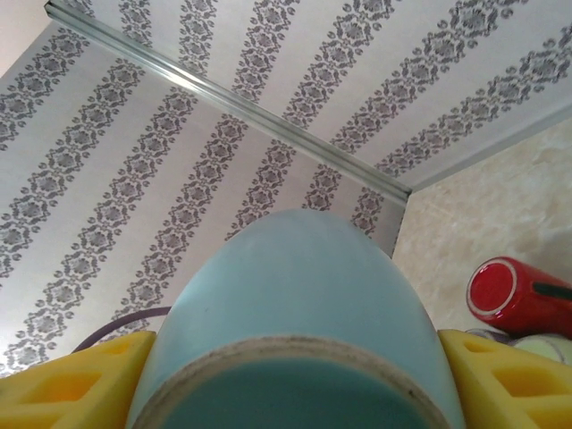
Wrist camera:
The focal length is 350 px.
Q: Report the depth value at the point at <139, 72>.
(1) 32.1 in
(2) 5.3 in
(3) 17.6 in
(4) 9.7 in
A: 1
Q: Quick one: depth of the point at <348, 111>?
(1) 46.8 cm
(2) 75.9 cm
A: 2
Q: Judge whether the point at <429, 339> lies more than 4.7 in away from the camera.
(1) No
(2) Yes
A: 1
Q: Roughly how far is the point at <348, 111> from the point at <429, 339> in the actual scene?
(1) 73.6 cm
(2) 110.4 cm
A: 1
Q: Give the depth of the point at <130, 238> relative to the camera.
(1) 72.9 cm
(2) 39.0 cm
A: 1
